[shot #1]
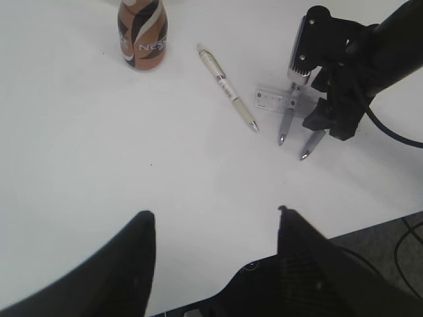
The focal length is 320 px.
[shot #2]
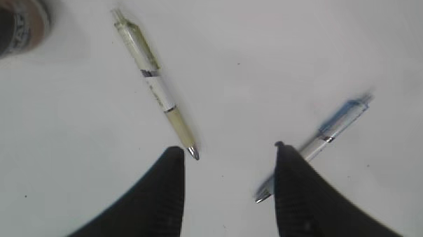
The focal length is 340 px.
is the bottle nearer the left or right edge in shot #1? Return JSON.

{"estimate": "left"}

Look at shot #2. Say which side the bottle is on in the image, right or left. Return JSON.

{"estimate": "left"}

